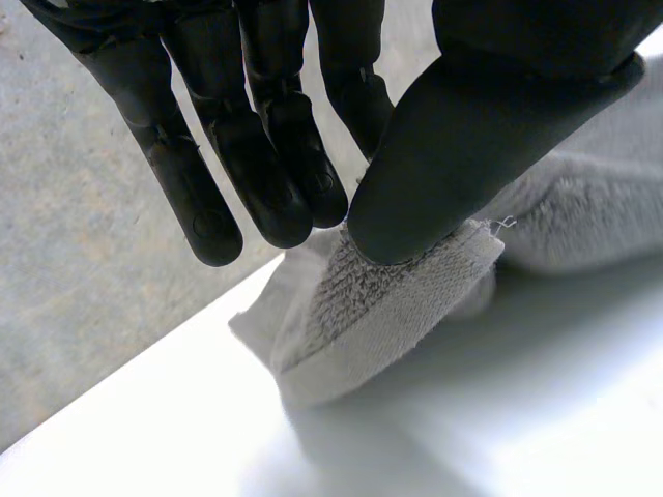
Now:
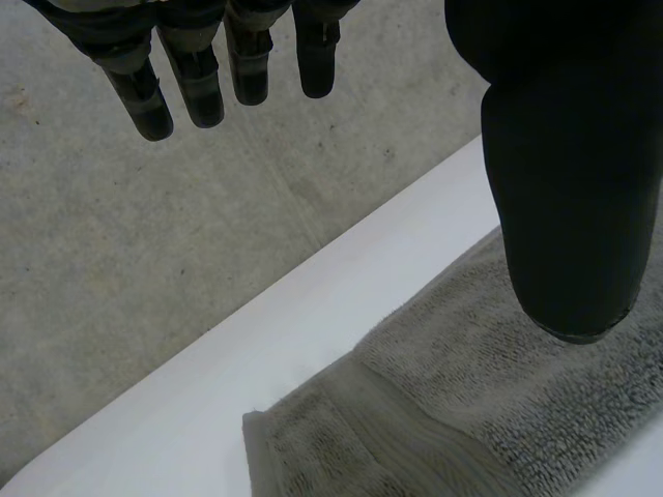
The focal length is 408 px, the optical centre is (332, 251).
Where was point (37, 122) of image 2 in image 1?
[21, 57]
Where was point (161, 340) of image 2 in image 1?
[161, 310]
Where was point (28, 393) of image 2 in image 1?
[10, 368]
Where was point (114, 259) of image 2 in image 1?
[109, 218]
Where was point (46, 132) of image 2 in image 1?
[31, 68]
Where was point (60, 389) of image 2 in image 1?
[47, 364]
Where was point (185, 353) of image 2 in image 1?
[189, 324]
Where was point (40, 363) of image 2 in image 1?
[25, 334]
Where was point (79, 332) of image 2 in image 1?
[69, 300]
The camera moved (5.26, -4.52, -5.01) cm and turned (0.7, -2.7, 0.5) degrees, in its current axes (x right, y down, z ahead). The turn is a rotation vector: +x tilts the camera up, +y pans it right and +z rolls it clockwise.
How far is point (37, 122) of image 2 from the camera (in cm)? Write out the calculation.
Same point in image 1: (21, 57)
Lens distortion: small
Corrected for the turn = (21, 57) rotated by (-0.7, 2.7, -0.5) degrees = (50, 72)
Disparity in y = 72 - 122 = -50 px
Pixels from centre = 72 - 251 = -179 px
Depth = (focal length * move down - pixels from centre * move ahead) / disparity = (408 * (-4.52) - (-179) * (-5.01)) / (-50) = (-1844.16 - 896.79) / (-50) = -2740.95 / (-50) = 54.8 cm
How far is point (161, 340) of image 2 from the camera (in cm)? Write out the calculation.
Same point in image 1: (161, 310)
Lens distortion: small
Corrected for the turn = (161, 310) rotated by (-0.7, 2.7, -0.5) degrees = (183, 315)
Disparity in y = 315 - 340 = -25 px
Pixels from centre = 315 - 251 = 64 px
Depth = (focal length * move down - pixels from centre * move ahead) / disparity = (408 * (-4.52) - 64 * (-5.01)) / (-25) = (-1844.16 - (-320.64)) / (-25) = -1523.52 / (-25) = 60.9 cm
